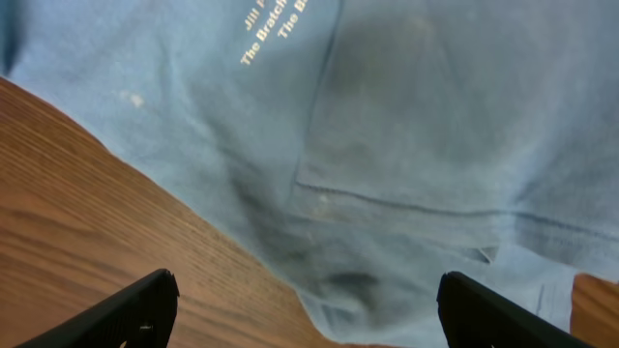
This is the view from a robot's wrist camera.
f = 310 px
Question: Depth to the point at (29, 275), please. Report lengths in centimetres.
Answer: about 20.1 cm

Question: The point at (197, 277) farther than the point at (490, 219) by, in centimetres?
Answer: about 2.7 cm

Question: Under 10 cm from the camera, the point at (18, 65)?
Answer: no

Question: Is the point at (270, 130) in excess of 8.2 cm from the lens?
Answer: yes

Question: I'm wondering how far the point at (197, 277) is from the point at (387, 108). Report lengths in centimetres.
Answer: about 14.7 cm

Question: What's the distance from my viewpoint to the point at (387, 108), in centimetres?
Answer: about 15.4 cm

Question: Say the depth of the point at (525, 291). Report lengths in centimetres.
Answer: about 17.1 cm

